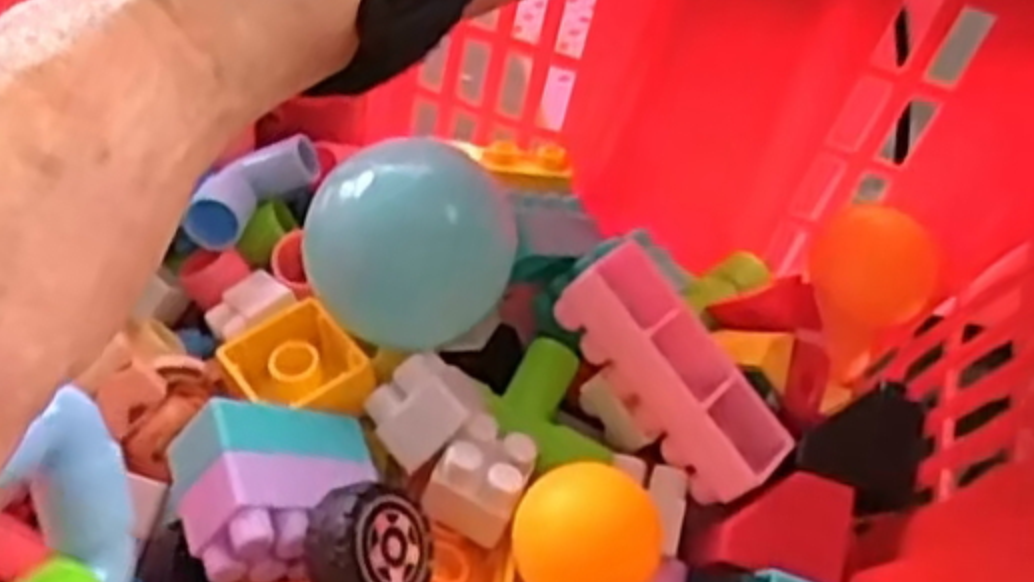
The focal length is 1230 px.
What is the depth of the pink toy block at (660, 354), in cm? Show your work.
Endpoints: (587, 266), (757, 488)
Real size ≈ 7.7 cm
Size in the image = √((757 - 587)² + (488 - 266)²) = 280 px
Depth = focal length × real size / size in the image = 1230 × 7.7 / 280 = 33.8 cm
